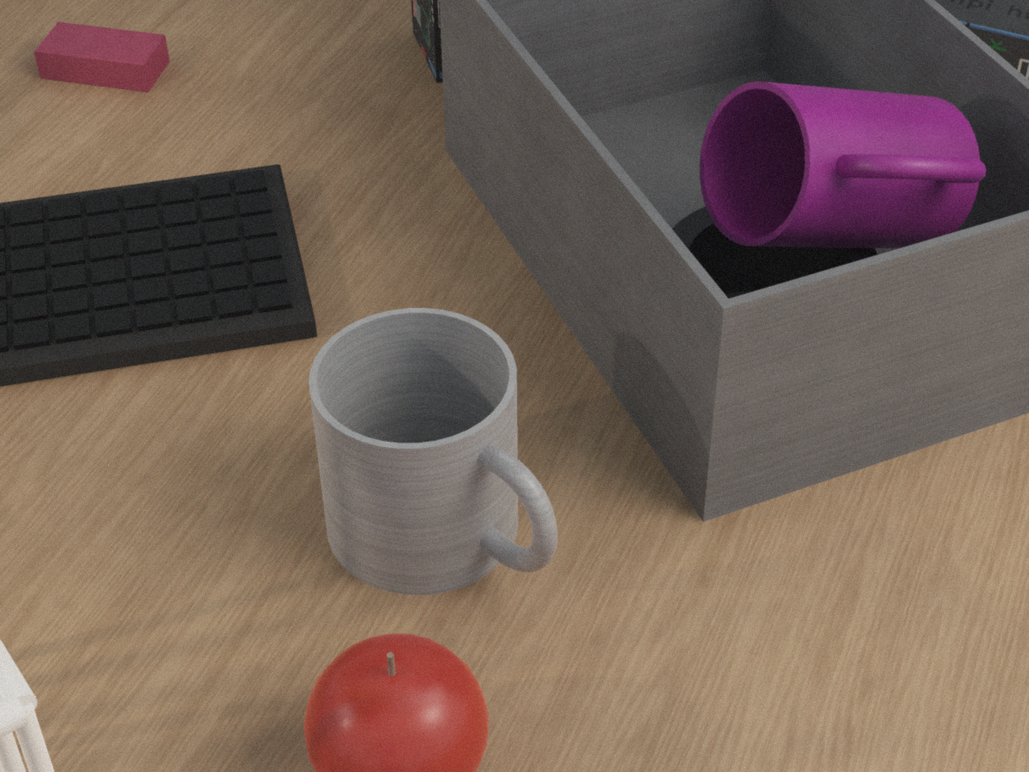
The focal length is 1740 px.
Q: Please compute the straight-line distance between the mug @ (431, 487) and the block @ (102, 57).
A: Approximately 43.3 cm.
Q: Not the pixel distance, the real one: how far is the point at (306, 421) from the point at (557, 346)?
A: 12.6 cm or so.
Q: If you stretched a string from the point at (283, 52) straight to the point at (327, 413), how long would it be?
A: I'd say 41.0 cm.
